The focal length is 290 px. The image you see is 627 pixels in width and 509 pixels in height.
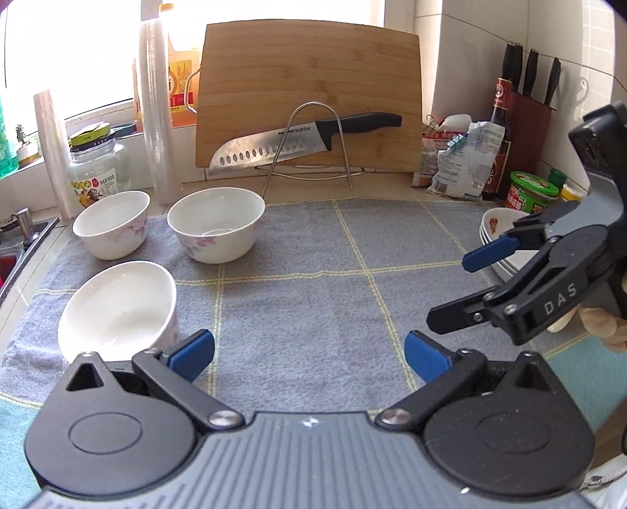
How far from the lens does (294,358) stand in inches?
8.80

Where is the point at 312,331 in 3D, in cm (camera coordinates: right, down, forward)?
(0.1, 5.9, 24.5)

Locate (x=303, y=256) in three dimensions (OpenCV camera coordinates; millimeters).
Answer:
(-9, -7, 325)

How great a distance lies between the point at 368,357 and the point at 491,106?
592mm

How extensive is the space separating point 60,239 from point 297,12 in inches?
25.10

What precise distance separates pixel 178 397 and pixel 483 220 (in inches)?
14.70

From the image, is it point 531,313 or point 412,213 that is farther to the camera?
point 412,213

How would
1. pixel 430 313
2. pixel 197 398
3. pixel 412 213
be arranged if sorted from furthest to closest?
1. pixel 412 213
2. pixel 430 313
3. pixel 197 398

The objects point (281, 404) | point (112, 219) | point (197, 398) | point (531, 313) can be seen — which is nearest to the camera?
point (197, 398)

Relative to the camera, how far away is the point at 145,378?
75mm

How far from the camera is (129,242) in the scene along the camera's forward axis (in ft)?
0.970

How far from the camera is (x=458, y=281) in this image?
0.300 metres

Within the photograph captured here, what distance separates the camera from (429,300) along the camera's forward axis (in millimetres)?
278

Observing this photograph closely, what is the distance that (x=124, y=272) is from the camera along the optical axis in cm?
21.6

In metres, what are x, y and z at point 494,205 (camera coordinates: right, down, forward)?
(0.343, -0.108, 0.461)

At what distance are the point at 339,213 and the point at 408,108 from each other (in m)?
0.208

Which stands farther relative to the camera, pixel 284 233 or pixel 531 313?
pixel 284 233

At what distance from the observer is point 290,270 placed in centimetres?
30.6

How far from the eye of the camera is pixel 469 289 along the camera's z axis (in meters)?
0.289

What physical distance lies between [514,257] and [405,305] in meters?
0.210

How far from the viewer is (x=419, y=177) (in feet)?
1.607

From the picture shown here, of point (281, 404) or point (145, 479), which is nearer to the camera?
point (145, 479)

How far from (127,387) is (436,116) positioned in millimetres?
613
